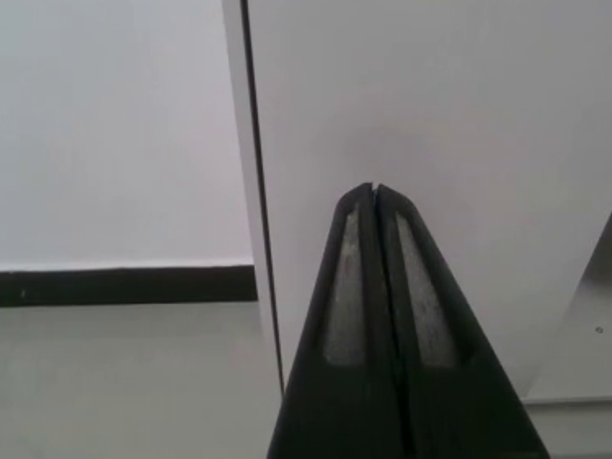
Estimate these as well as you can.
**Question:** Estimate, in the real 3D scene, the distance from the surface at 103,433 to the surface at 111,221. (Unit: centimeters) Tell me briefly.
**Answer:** Estimated: 29.4 cm.

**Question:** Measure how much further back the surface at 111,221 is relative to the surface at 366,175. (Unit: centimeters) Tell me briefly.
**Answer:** 42.0 cm.

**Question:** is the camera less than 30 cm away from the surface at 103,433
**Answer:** no

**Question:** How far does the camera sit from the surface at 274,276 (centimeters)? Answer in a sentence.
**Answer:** Its depth is about 43.1 cm.

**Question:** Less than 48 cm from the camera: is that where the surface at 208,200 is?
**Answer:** no

